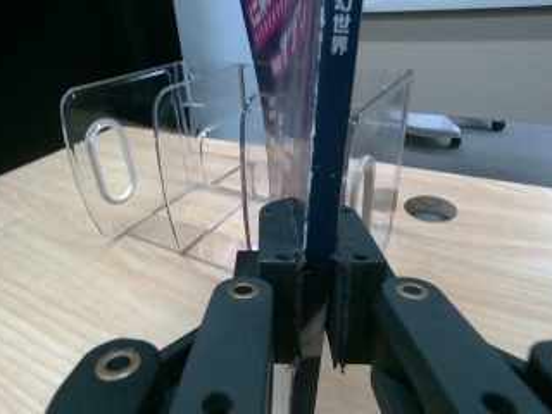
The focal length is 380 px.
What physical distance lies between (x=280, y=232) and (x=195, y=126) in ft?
1.100

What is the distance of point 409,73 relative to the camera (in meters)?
0.274

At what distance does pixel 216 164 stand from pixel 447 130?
1.680 metres

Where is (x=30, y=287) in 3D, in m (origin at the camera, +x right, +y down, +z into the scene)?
(-0.213, 0.069, 0.319)

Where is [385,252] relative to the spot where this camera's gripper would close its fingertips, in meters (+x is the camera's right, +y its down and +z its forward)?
(0.086, 0.033, 0.209)

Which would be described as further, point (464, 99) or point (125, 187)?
point (464, 99)

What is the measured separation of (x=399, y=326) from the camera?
2.52 inches

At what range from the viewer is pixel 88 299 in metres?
0.300

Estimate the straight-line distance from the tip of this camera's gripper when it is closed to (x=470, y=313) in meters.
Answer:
0.206

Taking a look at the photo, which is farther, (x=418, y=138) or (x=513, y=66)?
(x=418, y=138)

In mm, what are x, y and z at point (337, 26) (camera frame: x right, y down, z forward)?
(10, -31, 64)

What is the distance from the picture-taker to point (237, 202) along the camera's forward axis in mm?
411

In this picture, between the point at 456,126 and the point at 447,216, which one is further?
the point at 456,126

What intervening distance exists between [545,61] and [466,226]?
117.8 centimetres

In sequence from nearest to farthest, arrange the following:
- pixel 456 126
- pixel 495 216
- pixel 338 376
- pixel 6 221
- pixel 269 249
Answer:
1. pixel 269 249
2. pixel 338 376
3. pixel 495 216
4. pixel 6 221
5. pixel 456 126

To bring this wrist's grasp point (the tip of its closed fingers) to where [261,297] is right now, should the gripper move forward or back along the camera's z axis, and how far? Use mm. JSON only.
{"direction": "back", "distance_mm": 43}

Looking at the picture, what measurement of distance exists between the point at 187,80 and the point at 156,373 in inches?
14.69

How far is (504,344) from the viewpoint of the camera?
0.779 feet

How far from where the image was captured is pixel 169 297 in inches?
11.63

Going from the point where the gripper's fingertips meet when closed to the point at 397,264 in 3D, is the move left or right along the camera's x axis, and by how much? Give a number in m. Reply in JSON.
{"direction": "right", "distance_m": 0.092}

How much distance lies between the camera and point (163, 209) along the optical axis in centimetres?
41.1

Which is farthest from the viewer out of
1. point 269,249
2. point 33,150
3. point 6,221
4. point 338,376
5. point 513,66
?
point 33,150

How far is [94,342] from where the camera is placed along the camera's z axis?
262mm

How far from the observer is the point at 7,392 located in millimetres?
234

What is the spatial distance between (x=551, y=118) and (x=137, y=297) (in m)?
1.456

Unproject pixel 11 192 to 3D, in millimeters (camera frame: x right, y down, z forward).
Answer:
(-342, -19, 477)

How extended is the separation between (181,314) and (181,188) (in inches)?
7.44
